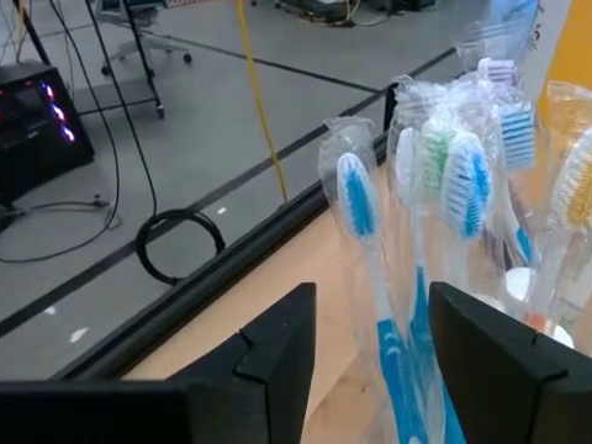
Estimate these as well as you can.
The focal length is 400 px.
Prompt: Which of point (579, 354) or point (386, 311) is the shorter distance from the camera?
Response: point (579, 354)

Prompt: Let me know the depth of point (9, 52).
Response: 2.38 m

Prompt: Give me the depth of point (449, 21).
Response: 3.87 m

Prompt: I need to know: is point (295, 147) nearer the camera than point (237, 209) is? Return a boolean.
Response: false

